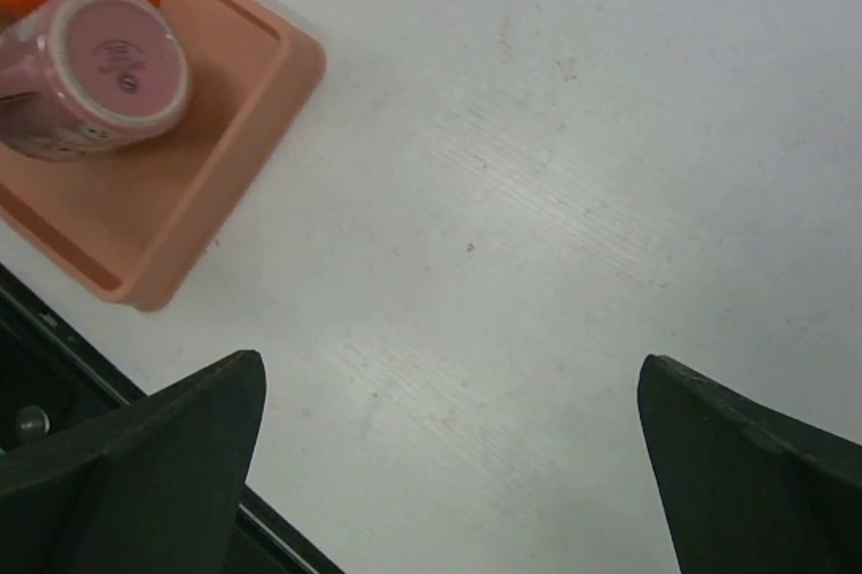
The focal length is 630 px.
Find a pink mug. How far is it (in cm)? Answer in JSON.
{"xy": [88, 75], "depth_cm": 33.6}
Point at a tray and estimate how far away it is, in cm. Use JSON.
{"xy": [127, 218], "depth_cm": 45.3}
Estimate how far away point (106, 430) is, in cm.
9.3
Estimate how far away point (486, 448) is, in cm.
38.8
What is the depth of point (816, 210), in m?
0.350
